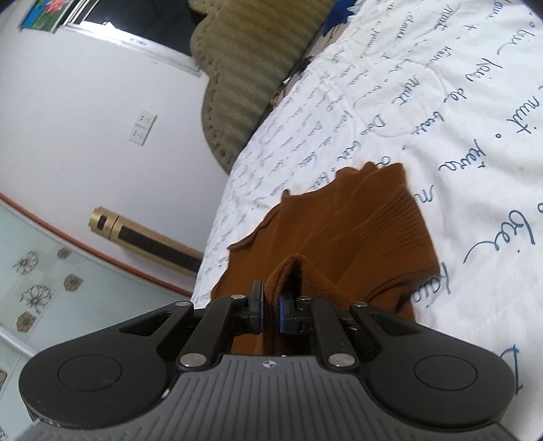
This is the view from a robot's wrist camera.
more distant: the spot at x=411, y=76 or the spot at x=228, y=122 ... the spot at x=228, y=122
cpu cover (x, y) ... can't see any cpu cover
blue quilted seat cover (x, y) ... no blue quilted seat cover visible
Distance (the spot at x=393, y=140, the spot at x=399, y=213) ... 9.8 centimeters
